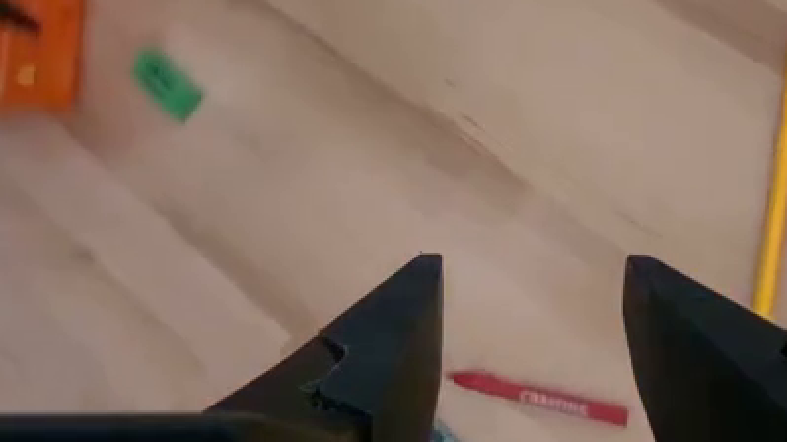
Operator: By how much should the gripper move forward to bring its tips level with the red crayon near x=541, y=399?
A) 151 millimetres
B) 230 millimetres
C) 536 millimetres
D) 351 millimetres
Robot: A) 151 millimetres
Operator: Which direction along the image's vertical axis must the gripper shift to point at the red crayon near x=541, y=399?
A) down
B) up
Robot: A) down
